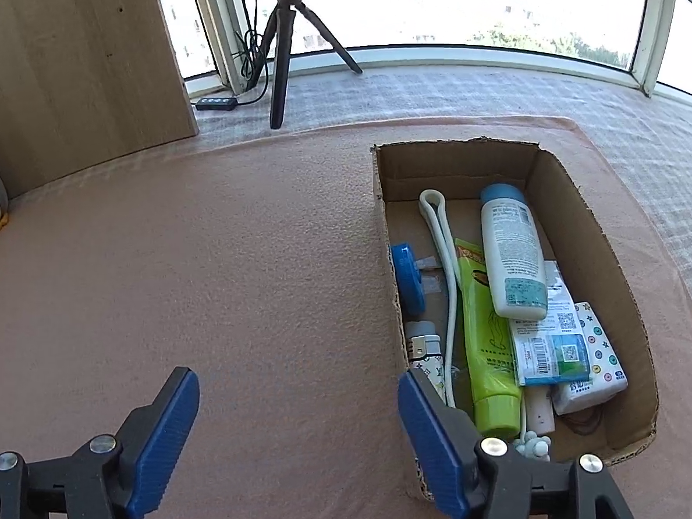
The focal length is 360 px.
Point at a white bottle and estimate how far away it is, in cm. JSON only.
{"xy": [511, 249], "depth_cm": 21.7}
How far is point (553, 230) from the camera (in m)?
0.258
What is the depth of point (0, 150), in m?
0.423
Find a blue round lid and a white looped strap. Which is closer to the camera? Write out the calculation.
Blue round lid: at (406, 284), depth ≈ 22.1 cm
White looped strap: at (441, 249), depth ≈ 26.6 cm
Compare the depths: 22.1 < 26.6
Closer: blue round lid
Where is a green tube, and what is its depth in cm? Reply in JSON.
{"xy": [488, 342], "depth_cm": 20.5}
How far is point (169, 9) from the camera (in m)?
0.428
